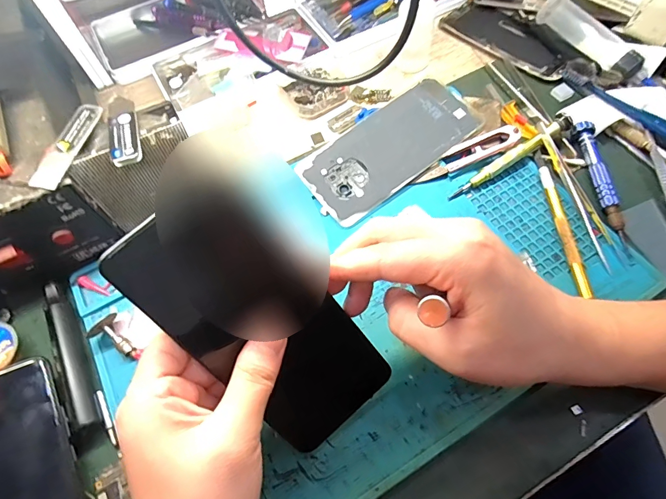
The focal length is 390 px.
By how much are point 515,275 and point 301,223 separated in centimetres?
17.8

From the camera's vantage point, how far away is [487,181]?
332 mm

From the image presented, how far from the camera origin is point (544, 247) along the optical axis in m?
0.303

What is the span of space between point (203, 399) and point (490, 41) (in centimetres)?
44.5

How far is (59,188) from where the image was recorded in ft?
0.823

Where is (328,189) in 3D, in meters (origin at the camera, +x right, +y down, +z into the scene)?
(-0.004, -0.051, 0.334)

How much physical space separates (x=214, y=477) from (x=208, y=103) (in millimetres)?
332

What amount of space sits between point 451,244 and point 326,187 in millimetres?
169

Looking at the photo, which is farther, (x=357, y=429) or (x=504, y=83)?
(x=504, y=83)

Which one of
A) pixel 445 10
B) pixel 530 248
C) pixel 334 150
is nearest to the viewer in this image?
pixel 530 248

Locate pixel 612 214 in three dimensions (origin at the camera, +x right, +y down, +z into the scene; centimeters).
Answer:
(21.6, -2.7, 30.5)

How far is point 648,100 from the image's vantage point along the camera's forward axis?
340mm

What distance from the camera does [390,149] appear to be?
1.118 feet

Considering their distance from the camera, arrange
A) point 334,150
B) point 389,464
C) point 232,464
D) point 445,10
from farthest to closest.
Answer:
point 445,10, point 334,150, point 389,464, point 232,464

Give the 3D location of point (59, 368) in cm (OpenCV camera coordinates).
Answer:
(-18.6, 8.1, 26.8)

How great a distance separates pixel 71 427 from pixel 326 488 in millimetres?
166

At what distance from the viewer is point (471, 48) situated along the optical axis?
413mm

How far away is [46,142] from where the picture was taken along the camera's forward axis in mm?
273

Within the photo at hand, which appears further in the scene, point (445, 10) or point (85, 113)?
point (445, 10)

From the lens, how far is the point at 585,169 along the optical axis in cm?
33.0

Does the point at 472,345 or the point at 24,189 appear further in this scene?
the point at 24,189

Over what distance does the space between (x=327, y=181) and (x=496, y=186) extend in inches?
5.59

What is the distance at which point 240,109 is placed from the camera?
1.267 feet
